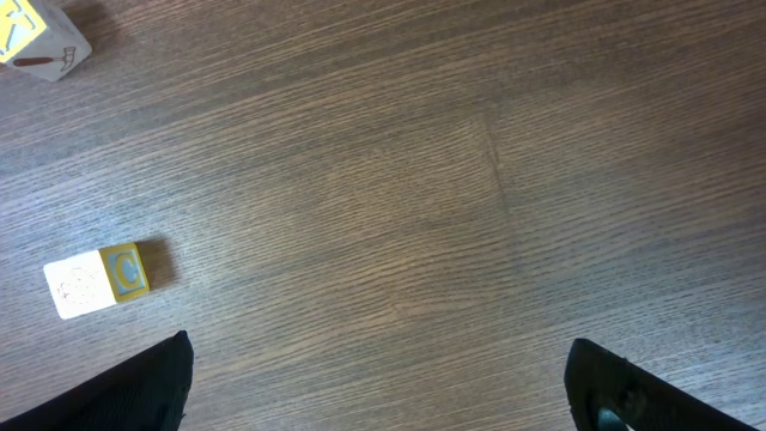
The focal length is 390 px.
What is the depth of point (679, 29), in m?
0.216
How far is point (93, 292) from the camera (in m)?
0.195
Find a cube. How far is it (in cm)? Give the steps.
Position in the image: (97, 279)
Edge pixels: (88, 251), (105, 306)
Span in pixels = sqrt((105 - 88)^2 + (306 - 251)^2) = 58 px
Physical span: about 2.9 cm
Distance from the camera = focal length * physical span / span in pixels = 390 * 2.9 / 58 = 19.5 cm
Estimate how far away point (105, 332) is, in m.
0.225
